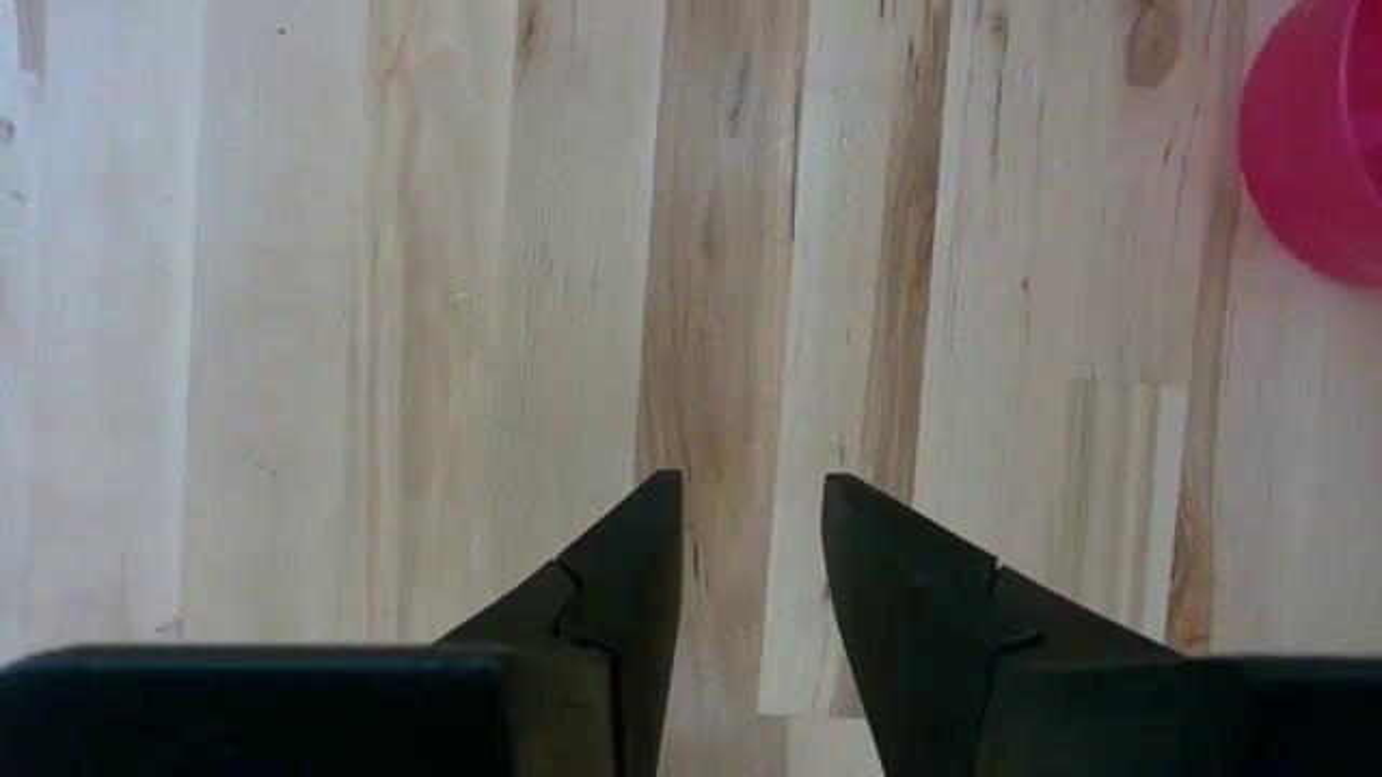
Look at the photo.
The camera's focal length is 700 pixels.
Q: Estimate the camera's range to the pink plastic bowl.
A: 0.188 meters
